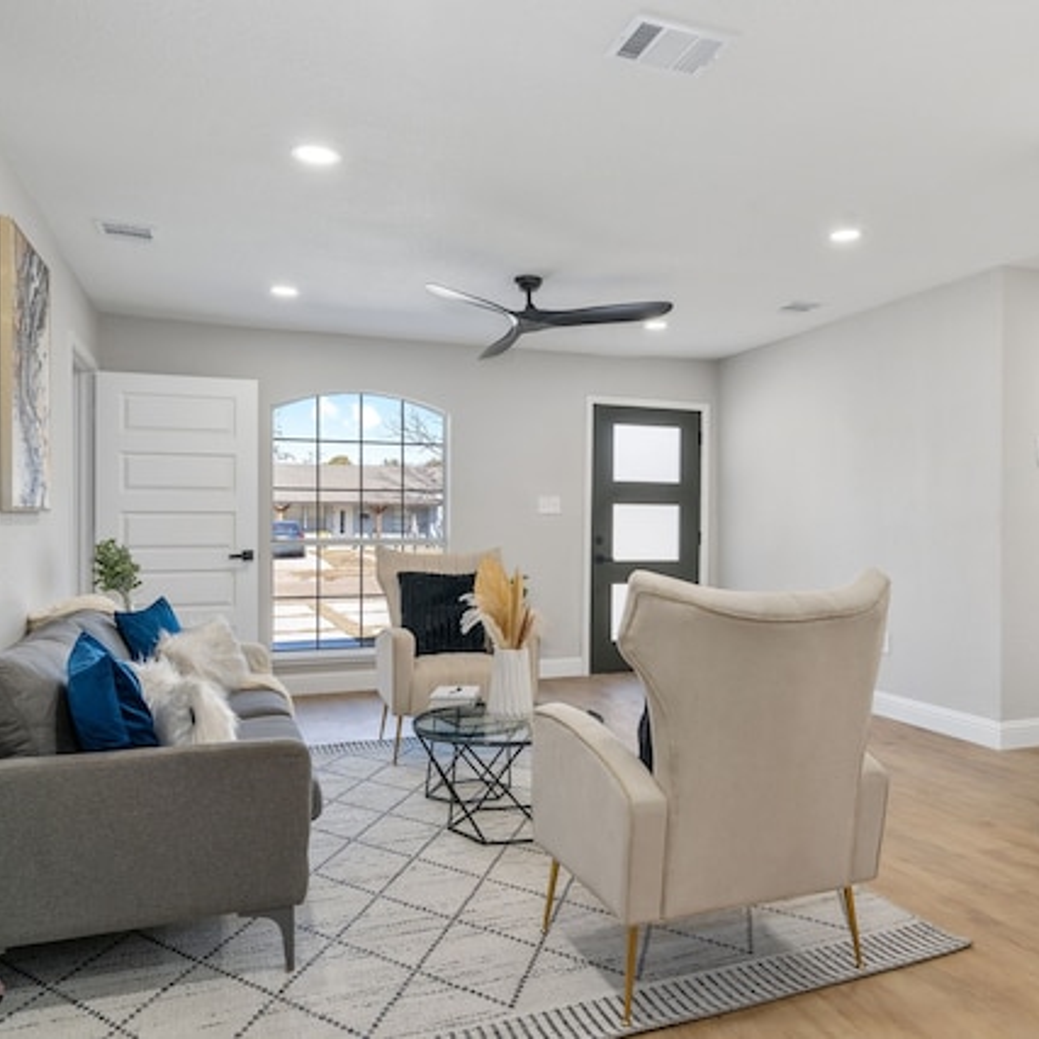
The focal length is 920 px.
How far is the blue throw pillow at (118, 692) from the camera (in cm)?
226.8
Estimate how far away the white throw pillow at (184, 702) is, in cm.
237.9
